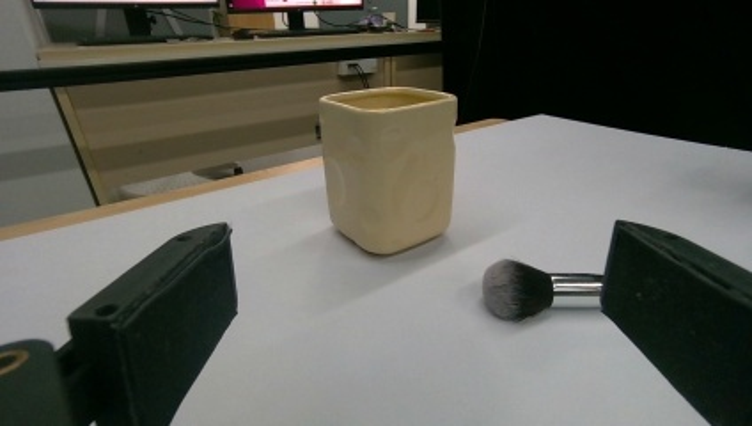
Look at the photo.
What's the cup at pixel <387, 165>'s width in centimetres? It's about 9.6 centimetres across.
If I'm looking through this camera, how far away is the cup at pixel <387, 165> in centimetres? About 25.2 centimetres from the camera.
